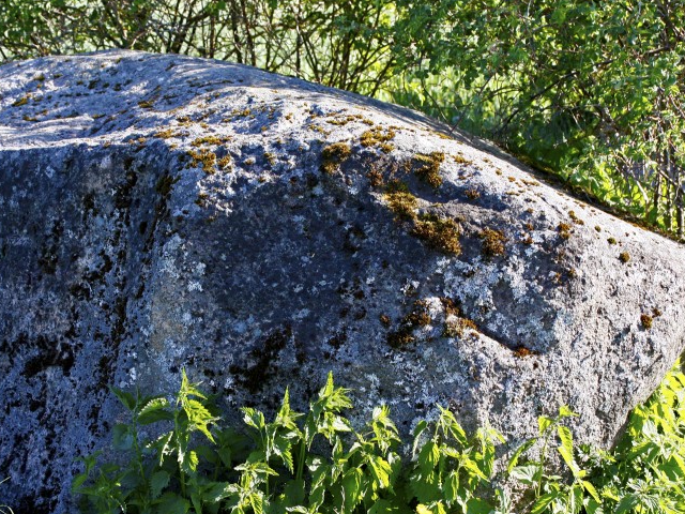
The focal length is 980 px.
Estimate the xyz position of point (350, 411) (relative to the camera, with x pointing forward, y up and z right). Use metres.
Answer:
(2.92, -0.46, 0.02)

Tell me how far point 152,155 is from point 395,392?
1119 millimetres

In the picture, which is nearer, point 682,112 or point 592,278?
point 592,278

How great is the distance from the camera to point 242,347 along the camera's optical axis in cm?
296

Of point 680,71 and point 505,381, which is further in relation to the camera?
point 680,71

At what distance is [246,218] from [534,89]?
6.89ft

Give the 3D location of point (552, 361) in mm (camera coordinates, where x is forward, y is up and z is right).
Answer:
(2983, -315, 631)

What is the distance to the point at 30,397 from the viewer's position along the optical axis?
319 cm

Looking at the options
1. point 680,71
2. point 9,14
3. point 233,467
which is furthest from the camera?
point 9,14

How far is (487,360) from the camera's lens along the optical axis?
2931mm

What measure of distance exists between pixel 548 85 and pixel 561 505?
90.0 inches

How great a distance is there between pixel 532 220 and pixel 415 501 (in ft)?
3.09

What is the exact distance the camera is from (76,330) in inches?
125

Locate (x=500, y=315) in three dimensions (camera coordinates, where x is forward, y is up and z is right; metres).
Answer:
(3.00, -0.18, 0.48)

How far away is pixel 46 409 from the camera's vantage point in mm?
3159

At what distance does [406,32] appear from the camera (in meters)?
4.49

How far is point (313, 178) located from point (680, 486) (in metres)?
1.43

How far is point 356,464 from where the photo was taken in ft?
9.23

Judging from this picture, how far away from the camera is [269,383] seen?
2.95m

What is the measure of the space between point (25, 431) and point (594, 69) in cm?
291

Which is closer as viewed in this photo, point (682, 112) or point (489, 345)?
point (489, 345)

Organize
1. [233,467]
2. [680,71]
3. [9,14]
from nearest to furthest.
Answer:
[233,467] < [680,71] < [9,14]

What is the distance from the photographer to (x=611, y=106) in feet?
14.2
